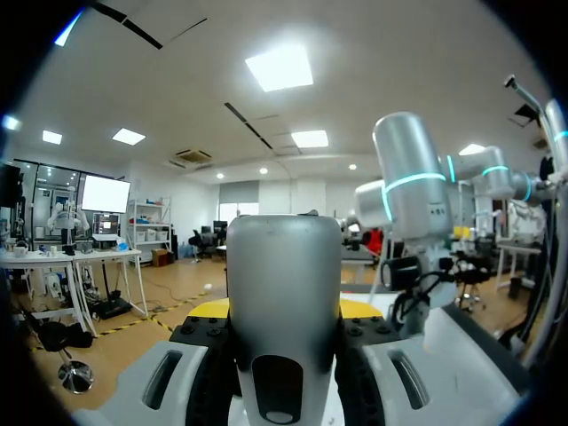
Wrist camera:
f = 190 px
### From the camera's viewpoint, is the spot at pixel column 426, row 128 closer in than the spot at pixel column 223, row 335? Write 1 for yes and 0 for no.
0

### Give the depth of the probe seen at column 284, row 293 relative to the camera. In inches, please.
2.9

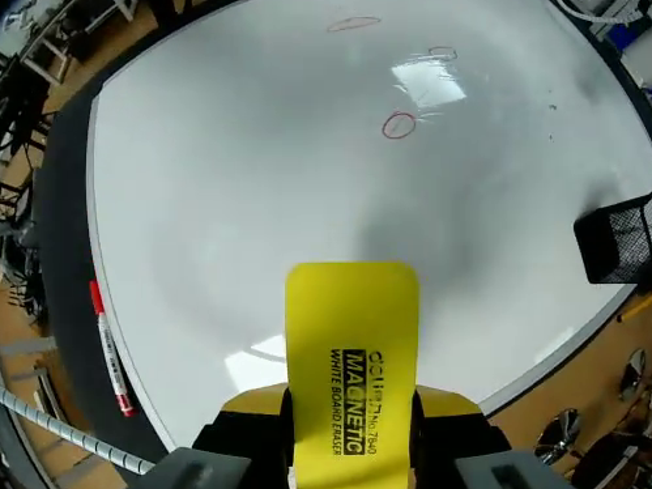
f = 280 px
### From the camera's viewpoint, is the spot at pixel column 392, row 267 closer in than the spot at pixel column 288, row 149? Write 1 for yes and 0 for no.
1

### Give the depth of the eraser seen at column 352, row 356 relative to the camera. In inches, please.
3.7

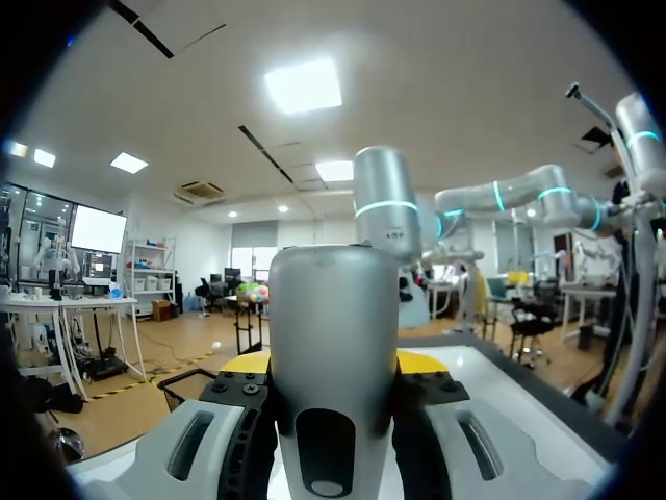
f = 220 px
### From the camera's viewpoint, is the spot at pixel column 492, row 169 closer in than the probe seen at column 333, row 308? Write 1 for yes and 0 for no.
0

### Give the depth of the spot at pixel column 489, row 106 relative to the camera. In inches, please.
57.8

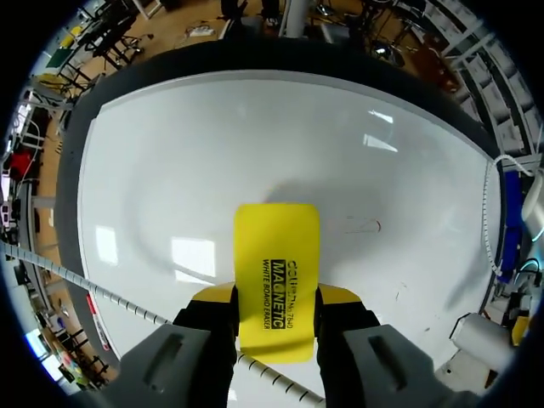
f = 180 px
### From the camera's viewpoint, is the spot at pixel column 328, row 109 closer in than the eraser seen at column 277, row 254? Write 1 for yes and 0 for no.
0

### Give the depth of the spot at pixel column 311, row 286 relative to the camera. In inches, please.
3.9

